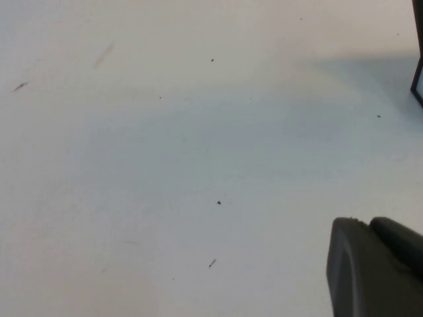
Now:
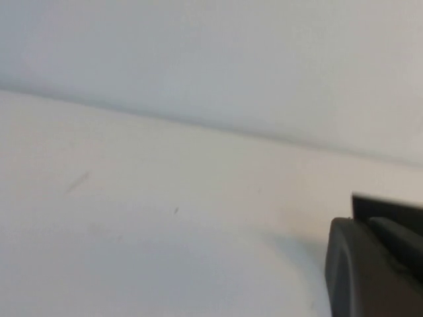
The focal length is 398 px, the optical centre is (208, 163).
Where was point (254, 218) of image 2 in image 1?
[292, 58]
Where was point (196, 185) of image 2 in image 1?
[223, 37]
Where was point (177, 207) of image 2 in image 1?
[206, 64]
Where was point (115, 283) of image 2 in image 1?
[157, 149]
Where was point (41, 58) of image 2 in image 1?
out of view
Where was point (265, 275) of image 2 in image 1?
[312, 114]
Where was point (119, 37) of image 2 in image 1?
out of view
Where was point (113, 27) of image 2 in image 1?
out of view
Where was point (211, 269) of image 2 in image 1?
[252, 118]
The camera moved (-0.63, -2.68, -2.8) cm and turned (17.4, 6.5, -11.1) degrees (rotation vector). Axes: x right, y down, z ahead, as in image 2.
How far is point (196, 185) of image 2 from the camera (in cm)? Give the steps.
Same point in image 1: (223, 37)
Lens distortion: small
Without the rotation = (223, 37) rotated by (-17.4, -6.5, 11.1) degrees = (190, 162)
Disparity in y = 162 − 185 = -23 px
Pixels from centre = 162 − 163 = -1 px
Depth = (focal length × move down − pixels from centre × move ahead) ÷ disparity = (398 × (-2.68) − (-1) × (-2.8)) ÷ (-23) = (-1066.64 − 2.8) ÷ (-23) = -1069.44 ÷ (-23) = 46.5 cm
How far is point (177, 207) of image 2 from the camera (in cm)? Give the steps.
Same point in image 1: (206, 64)
Lens distortion: small
Without the rotation = (206, 64) rotated by (-17.4, -6.5, 11.1) degrees = (168, 183)
Disparity in y = 183 − 207 = -24 px
Pixels from centre = 183 − 163 = 20 px
Depth = (focal length × move down − pixels from centre × move ahead) ÷ disparity = (398 × (-2.68) − 20 × (-2.8)) ÷ (-24) = (-1066.64 − (-56)) ÷ (-24) = -1010.64 ÷ (-24) = 42.1 cm
